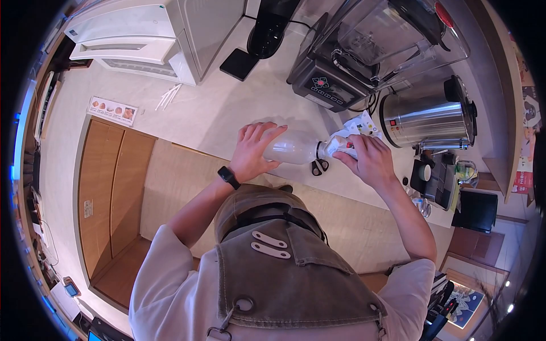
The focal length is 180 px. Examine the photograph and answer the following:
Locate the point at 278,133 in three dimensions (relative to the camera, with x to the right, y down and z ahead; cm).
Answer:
(-0.4, -8.8, 39.3)

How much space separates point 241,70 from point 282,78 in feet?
0.48

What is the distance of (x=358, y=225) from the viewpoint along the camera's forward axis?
1756 mm

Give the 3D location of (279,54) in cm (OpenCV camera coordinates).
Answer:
(-0.1, -41.7, 52.1)

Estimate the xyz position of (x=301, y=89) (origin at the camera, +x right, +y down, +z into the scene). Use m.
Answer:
(0.064, -0.241, 0.472)

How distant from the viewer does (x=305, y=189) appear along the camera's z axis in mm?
1553

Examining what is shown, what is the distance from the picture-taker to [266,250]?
0.823ft

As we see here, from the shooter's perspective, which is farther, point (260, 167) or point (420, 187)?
point (420, 187)

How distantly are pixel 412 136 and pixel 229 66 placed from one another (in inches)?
29.55

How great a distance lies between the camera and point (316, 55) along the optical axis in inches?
13.58

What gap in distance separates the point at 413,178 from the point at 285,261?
2.832ft

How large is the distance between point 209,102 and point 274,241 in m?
0.44

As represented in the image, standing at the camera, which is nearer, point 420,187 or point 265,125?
point 265,125

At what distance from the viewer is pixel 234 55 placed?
1.628ft

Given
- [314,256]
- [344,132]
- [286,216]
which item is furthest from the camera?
[344,132]

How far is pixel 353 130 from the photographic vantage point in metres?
0.49

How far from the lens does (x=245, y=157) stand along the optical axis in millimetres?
394

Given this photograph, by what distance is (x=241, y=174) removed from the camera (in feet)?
1.31

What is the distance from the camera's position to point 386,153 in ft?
1.03

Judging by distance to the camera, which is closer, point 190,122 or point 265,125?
point 265,125

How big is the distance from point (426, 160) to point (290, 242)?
599 millimetres

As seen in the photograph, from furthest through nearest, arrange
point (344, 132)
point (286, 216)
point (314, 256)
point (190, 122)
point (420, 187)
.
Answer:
point (420, 187)
point (344, 132)
point (190, 122)
point (286, 216)
point (314, 256)

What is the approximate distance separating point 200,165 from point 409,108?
140.3cm
